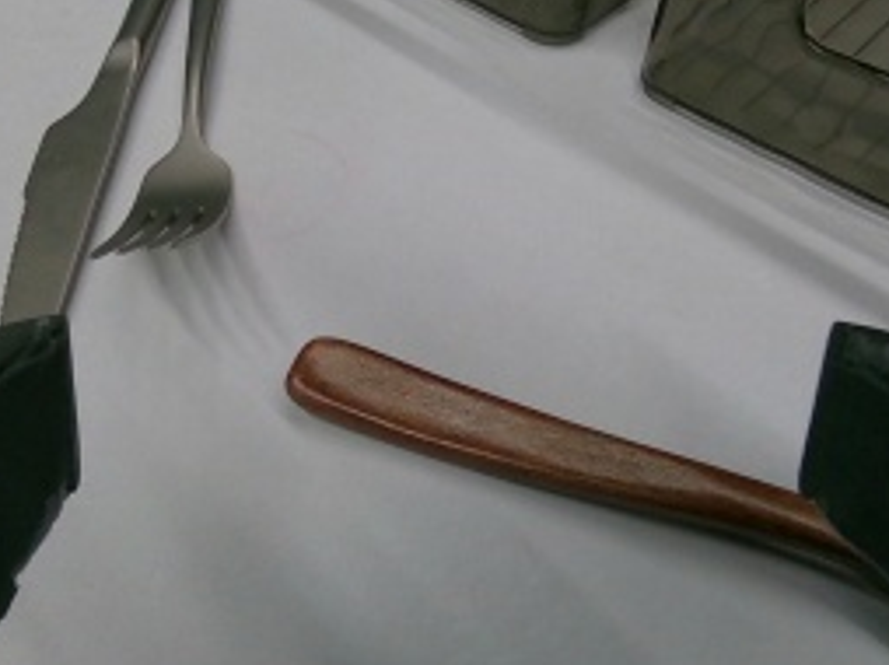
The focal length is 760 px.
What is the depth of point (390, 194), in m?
0.186
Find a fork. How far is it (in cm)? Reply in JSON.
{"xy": [183, 201], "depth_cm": 18.3}
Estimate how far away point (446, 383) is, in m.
0.146
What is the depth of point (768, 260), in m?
0.167
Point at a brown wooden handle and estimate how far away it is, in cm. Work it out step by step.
Location: (362, 390)
Endpoints: (582, 498), (603, 435)
Size in pixels = sqrt((603 - 582)^2 + (498 - 435)^2) = 66 px
Real size ≈ 1.2 cm
Distance from the camera = focal length * real size / size in pixels = 760 * 1.2 / 66 = 13.8 cm
